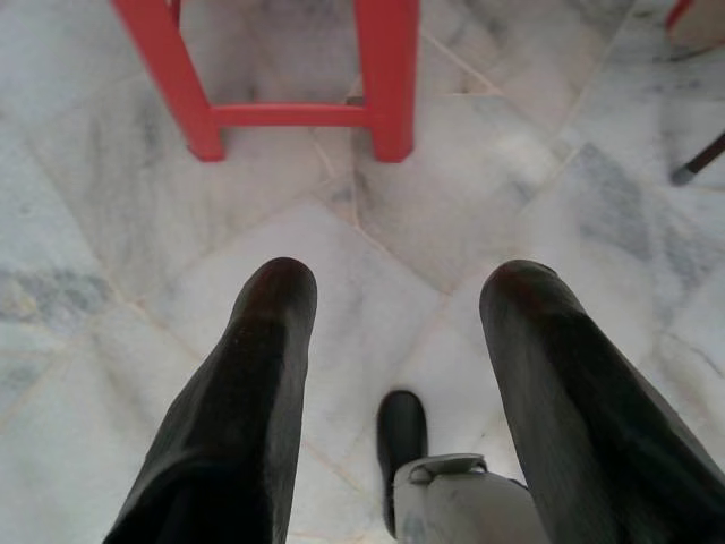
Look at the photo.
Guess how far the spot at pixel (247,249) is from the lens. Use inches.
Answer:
27.4 in.
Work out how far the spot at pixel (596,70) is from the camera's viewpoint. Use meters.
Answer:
0.746 m.
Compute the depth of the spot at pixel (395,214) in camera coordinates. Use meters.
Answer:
0.702 m.
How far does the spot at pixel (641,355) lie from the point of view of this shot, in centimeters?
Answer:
67.4 cm.
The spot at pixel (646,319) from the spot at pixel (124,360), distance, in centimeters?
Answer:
77.7 cm.
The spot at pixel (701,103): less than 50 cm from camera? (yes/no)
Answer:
No.
